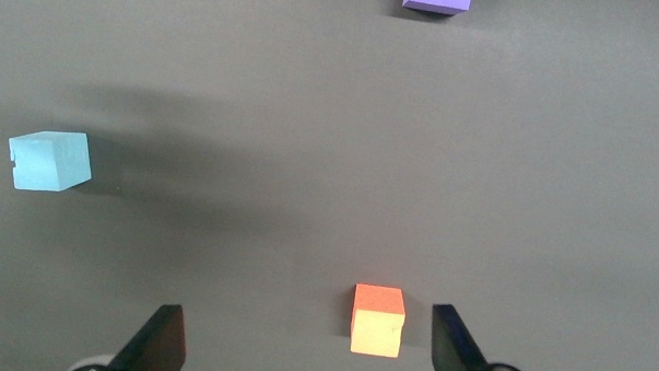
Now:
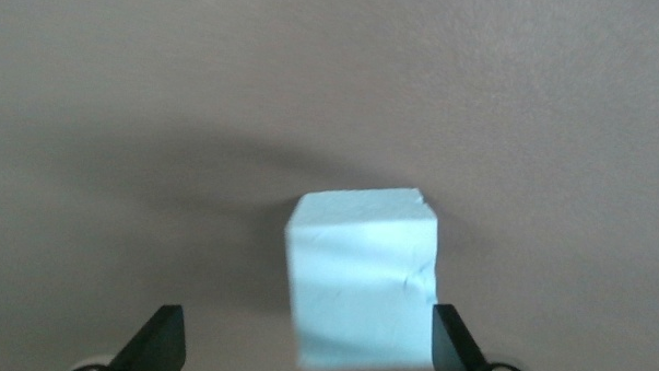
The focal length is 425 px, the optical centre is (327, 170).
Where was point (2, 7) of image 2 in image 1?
[226, 68]
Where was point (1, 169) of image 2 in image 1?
[228, 139]
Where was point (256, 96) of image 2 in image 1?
[340, 93]
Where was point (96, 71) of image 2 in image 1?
[269, 91]
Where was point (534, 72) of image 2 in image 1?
[459, 68]
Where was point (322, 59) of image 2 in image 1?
[367, 74]
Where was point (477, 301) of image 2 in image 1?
[447, 172]
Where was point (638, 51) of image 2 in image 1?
[502, 54]
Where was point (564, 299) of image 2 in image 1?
[486, 166]
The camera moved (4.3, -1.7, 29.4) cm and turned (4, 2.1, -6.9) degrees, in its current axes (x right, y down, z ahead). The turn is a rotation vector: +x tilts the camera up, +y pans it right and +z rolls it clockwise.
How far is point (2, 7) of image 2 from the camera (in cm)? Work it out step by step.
Same point in image 1: (226, 68)
Lens distortion: small
Without the rotation = (226, 68) rotated by (-4, -2.1, 6.9) degrees = (222, 86)
Parallax in x = 222 - 2 = 220 px
Pixels from centre = 222 - 327 = -105 px
Depth = (focal length × move right - pixels from centre × move ahead) / parallax = (425 × 4.3 - (-105) × 29.4) / 220 = (1827.5 - (-3087)) / 220 = 4914.5 / 220 = 22.3 cm
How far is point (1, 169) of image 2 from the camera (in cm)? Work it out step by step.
Same point in image 1: (228, 139)
Lens distortion: small
Without the rotation = (228, 139) rotated by (-4, -2.1, 6.9) degrees = (215, 156)
Parallax in x = 215 - 1 = 214 px
Pixels from centre = 215 - 327 = -112 px
Depth = (focal length × move right - pixels from centre × move ahead) / parallax = (425 × 4.3 - (-112) × 29.4) / 214 = (1827.5 - (-3292.8)) / 214 = 5120.3 / 214 = 23.9 cm
